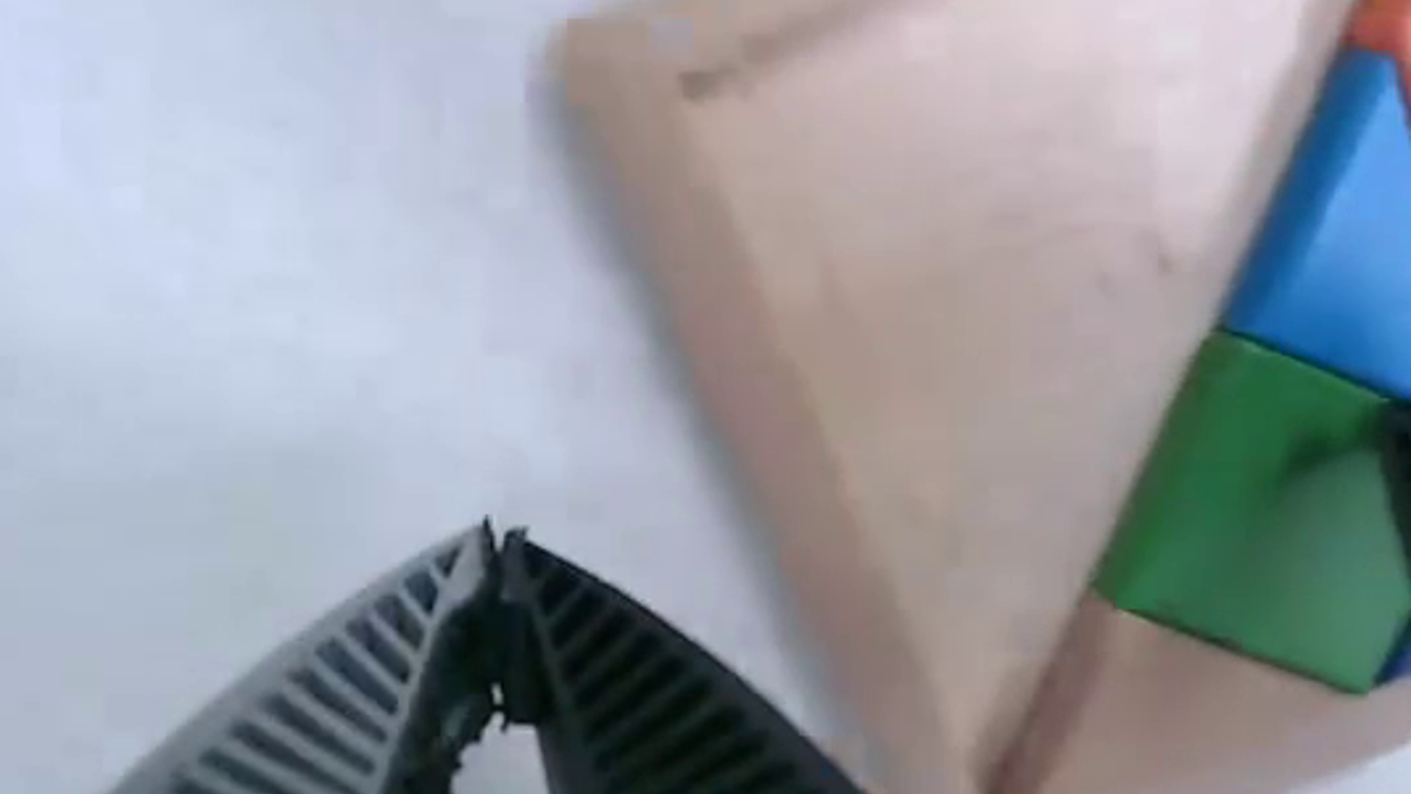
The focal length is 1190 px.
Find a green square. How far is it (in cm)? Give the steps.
Pixel: (1256, 542)
Endpoints: (1233, 646), (1340, 379)
Span in the image = √((1340 − 1233)² + (646 − 379)²) = 288 px
Physical span ≈ 3.4 cm
Depth = focal length × physical span / span in the image = 1190 × 3.4 / 288 = 14.0 cm
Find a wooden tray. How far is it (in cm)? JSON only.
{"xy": [945, 146], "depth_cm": 13.5}
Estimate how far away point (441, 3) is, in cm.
12.8
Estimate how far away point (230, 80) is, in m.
0.129
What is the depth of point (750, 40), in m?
0.125
